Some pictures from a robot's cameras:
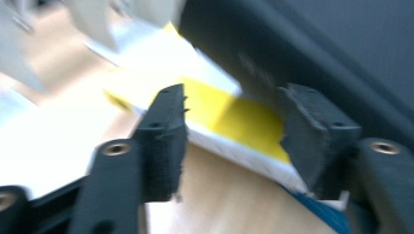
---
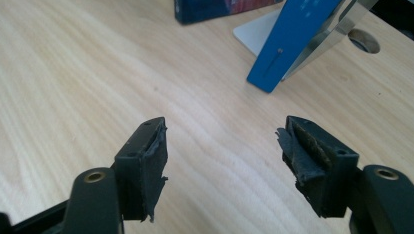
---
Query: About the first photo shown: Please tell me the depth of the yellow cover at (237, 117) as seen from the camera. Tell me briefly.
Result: The yellow cover at (237, 117) sits about 16.7 centimetres away.
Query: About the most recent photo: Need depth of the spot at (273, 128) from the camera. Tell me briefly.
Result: Around 19.5 centimetres.
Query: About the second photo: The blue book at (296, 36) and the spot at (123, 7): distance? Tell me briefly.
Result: Best guess: 18.1 centimetres.
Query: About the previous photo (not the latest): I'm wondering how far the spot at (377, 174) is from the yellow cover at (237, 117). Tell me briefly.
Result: It's about 10.9 centimetres.
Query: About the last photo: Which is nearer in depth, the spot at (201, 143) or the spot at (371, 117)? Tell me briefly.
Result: Should be the spot at (201, 143).
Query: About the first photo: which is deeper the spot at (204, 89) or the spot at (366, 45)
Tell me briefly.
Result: Probably the spot at (204, 89).
